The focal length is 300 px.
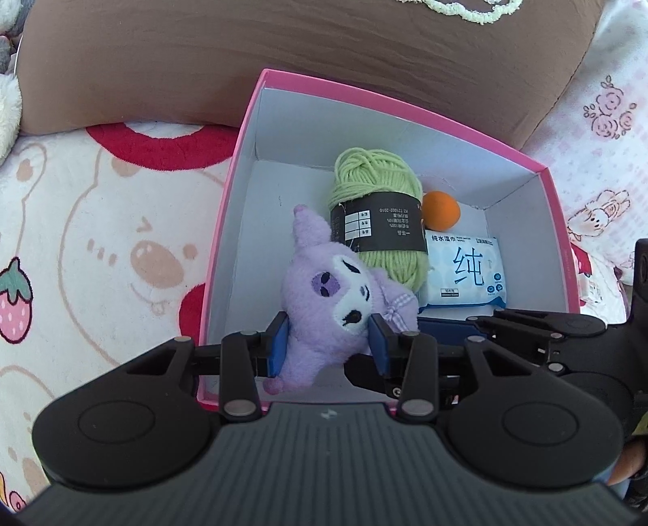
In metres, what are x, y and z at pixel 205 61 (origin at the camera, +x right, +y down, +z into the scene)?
(-0.100, -0.156, 0.201)

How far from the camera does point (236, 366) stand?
79mm

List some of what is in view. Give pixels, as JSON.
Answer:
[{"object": "pink box", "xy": [251, 134]}]

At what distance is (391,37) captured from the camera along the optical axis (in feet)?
0.621

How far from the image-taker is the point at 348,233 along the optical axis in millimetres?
216

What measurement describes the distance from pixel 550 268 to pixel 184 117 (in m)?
0.389

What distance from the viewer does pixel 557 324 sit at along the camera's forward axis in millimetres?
141

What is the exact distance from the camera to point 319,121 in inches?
8.89

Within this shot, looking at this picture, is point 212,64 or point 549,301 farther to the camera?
point 549,301

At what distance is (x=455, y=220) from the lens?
0.947 feet

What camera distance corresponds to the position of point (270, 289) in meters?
0.241

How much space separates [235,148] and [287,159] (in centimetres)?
13.2

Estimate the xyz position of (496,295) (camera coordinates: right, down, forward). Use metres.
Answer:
(0.179, 0.048, 0.282)

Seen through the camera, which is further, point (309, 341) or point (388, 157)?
point (388, 157)

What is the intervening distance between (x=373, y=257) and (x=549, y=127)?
0.298 metres

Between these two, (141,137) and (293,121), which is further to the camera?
(141,137)

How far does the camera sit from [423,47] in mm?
193

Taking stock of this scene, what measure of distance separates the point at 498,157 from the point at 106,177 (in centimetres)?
37.5
